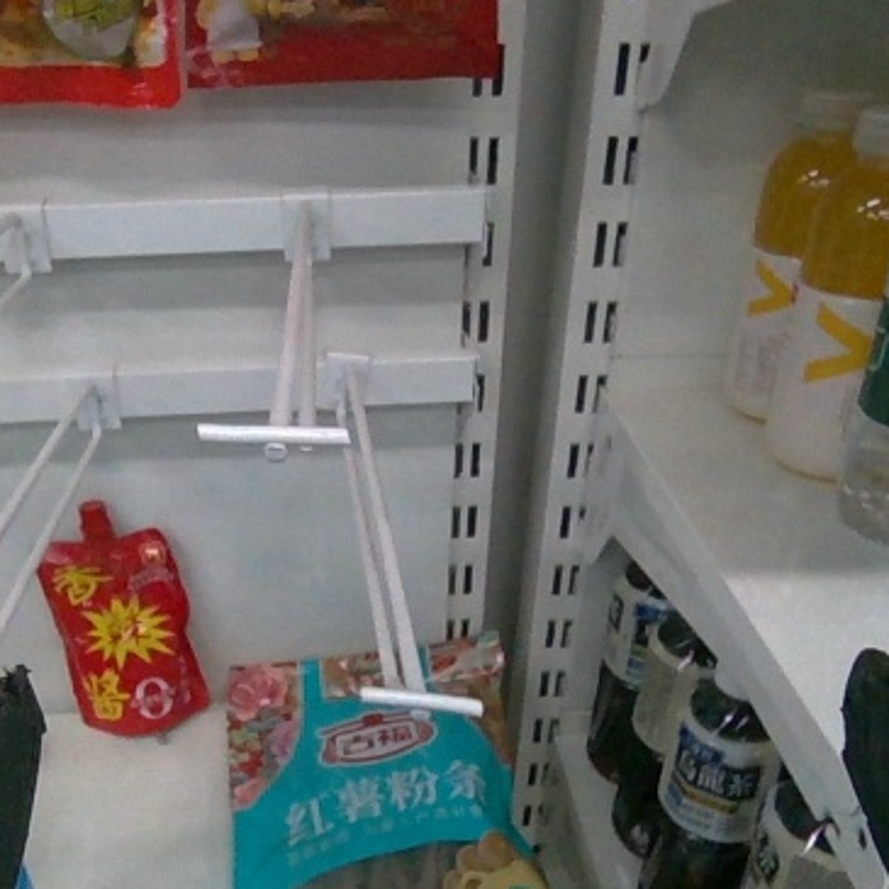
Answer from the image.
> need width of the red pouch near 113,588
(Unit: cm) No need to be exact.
around 9 centimeters
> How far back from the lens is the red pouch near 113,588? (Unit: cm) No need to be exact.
around 66 centimeters
